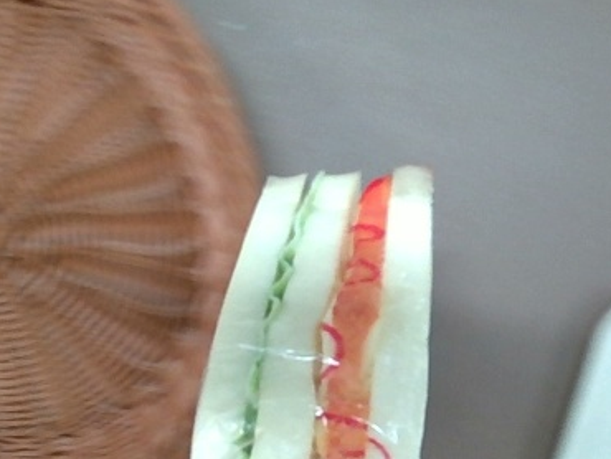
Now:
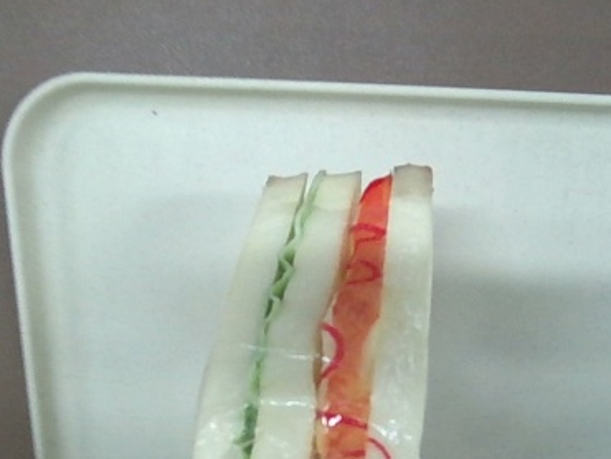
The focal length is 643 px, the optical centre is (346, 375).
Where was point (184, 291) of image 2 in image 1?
out of view
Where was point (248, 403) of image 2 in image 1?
moved
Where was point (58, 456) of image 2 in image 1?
out of view
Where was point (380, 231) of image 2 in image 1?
moved
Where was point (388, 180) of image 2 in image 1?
moved
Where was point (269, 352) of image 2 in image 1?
moved
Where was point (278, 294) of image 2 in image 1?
moved
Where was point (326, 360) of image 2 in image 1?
moved
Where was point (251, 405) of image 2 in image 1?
moved
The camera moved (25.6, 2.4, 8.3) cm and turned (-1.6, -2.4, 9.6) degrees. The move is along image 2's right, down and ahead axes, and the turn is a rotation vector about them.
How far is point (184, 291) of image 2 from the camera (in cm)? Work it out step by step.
Same point in image 1: out of view, so can't triangulate
Depth ≈ 25.4 cm
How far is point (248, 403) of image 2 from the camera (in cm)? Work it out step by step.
Same point in image 1: it moved, so can't triangulate
Depth ≈ 13.4 cm
